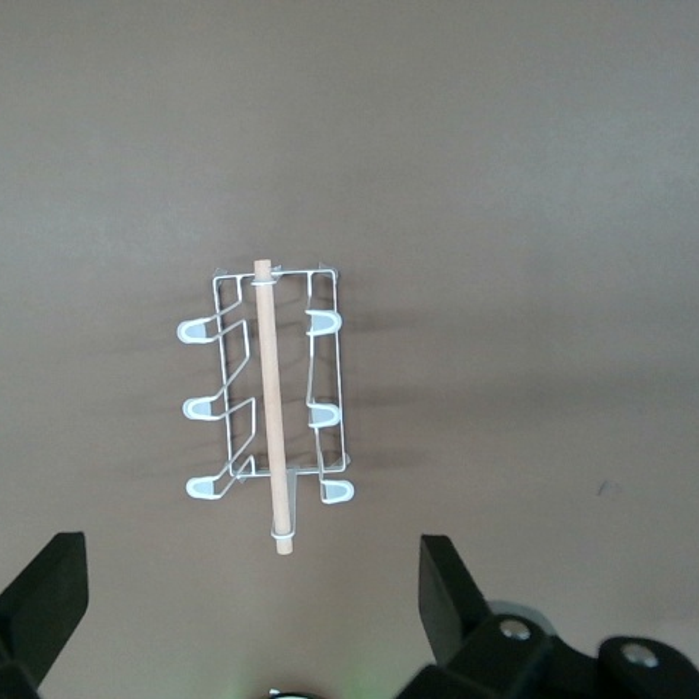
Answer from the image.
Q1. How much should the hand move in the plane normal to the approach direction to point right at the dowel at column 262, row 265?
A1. It's 1.0 centimeters to the left and 10.8 centimeters up in the gripper's frame.

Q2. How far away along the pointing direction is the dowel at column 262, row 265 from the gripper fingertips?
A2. 28.7 centimeters more.

